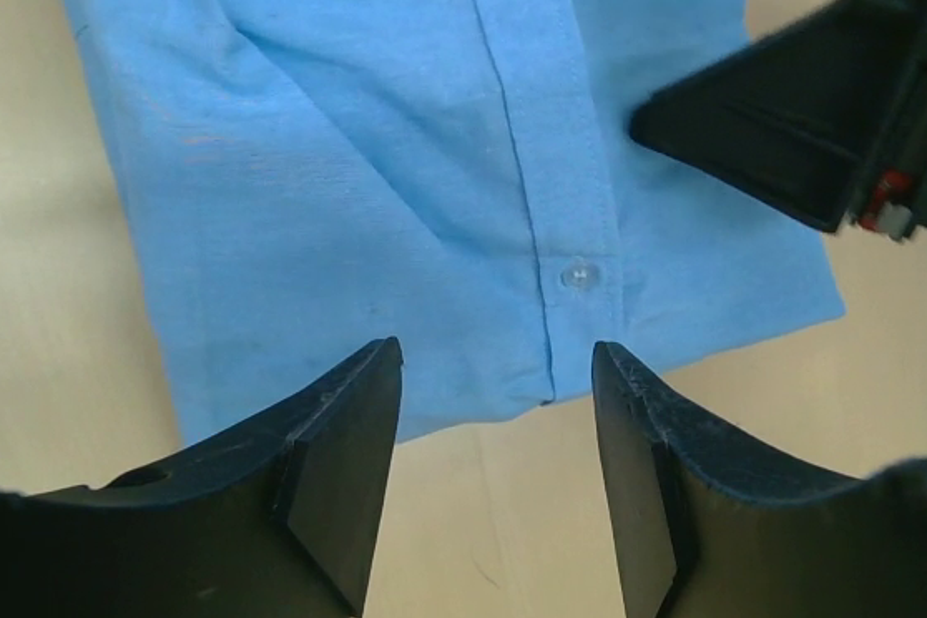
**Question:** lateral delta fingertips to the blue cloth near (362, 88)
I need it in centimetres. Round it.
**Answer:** left: 4 cm

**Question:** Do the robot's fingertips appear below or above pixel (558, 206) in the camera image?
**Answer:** below

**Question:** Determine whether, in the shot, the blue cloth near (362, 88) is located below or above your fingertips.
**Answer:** above

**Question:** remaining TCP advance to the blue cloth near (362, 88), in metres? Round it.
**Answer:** 0.08 m

